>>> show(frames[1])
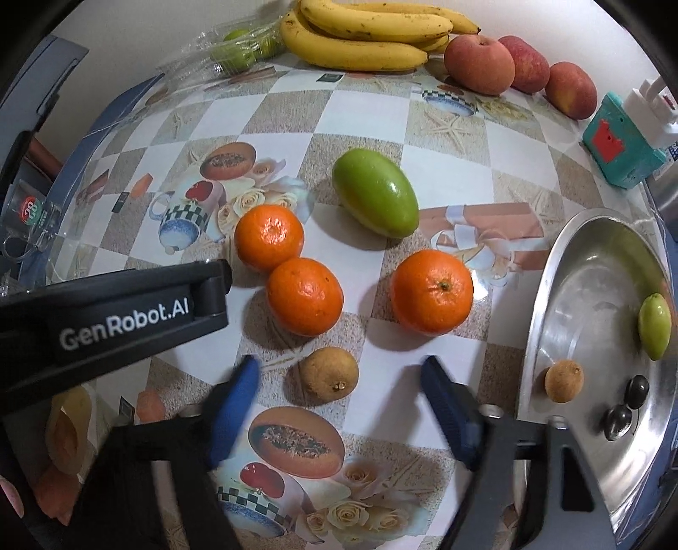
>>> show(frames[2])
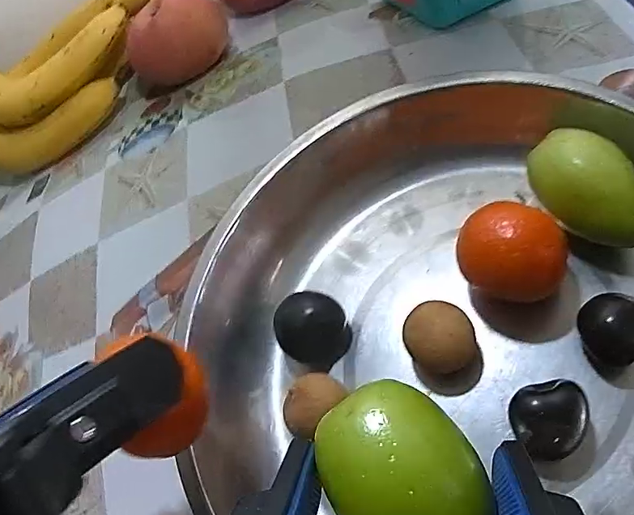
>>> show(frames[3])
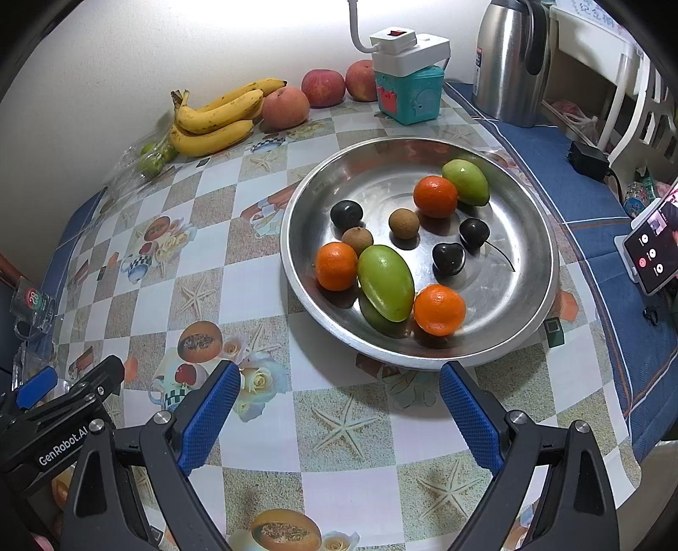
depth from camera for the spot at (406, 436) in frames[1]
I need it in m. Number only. 0.114
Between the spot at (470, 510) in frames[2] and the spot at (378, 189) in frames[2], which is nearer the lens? spot at (470, 510) in frames[2]
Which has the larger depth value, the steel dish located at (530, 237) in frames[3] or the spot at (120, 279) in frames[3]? spot at (120, 279) in frames[3]
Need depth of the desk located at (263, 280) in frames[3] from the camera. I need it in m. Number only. 0.222
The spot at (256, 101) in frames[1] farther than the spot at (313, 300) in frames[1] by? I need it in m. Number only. 0.082
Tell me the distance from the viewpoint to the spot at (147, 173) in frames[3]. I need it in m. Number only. 0.347
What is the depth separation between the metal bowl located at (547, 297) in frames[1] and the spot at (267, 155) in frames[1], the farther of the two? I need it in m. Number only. 0.074
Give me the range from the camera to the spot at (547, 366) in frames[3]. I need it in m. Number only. 0.148
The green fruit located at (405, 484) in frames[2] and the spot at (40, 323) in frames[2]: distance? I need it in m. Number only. 0.264
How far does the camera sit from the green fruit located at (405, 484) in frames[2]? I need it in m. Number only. 0.091
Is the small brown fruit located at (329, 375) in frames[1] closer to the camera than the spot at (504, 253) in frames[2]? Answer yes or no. Yes
